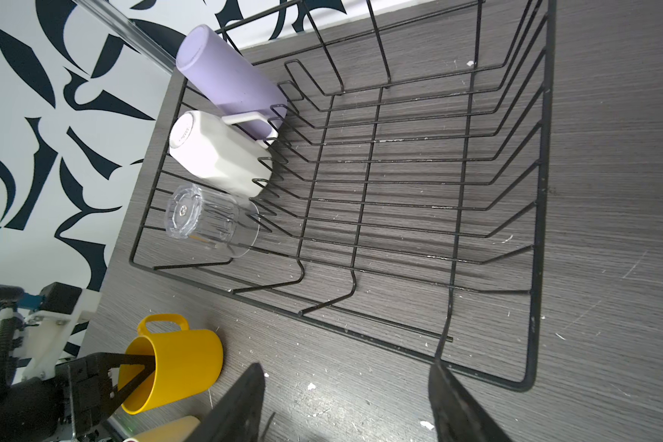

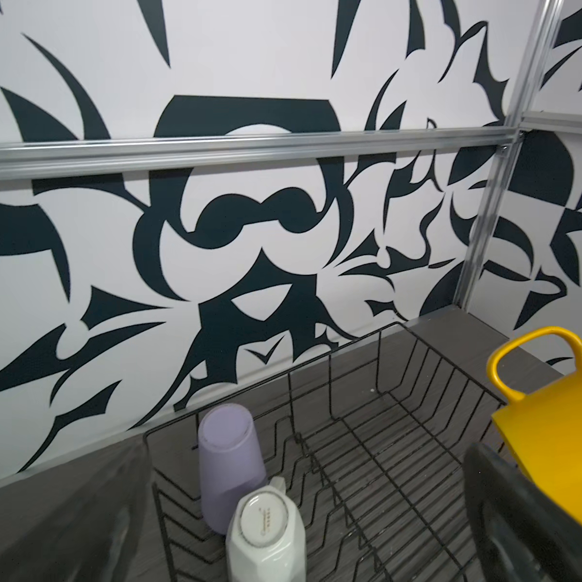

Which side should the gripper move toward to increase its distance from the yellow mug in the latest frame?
left
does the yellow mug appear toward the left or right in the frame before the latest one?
left
